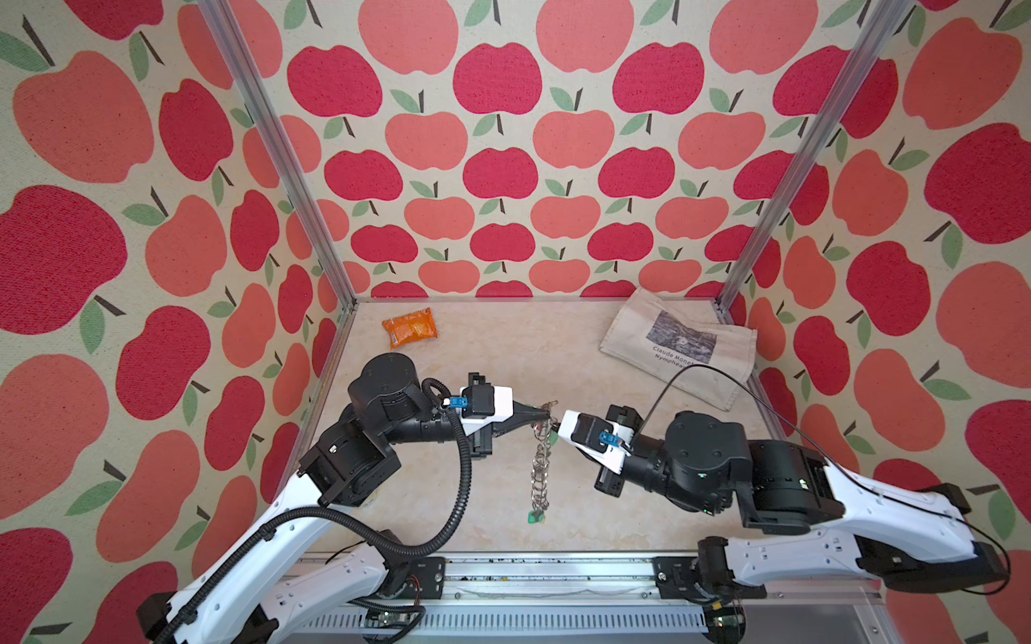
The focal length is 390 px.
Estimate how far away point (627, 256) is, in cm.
116.1
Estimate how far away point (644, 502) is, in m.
0.846
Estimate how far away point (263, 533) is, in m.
0.403
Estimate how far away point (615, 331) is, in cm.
107.9
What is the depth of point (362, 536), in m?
0.369
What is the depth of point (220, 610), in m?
0.383
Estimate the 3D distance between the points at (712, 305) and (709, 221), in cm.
28.3
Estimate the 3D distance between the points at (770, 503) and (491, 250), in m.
0.932
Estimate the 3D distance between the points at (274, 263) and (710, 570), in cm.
107.7
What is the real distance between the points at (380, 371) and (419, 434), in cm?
9.9
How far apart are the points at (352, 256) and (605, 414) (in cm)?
97.0
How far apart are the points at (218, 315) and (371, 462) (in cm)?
52.8
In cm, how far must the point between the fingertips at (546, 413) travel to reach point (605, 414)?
7.6
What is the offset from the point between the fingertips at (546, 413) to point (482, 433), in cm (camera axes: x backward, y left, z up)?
4.6, 7.9, -1.5
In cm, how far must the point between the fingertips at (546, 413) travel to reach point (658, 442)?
13.6
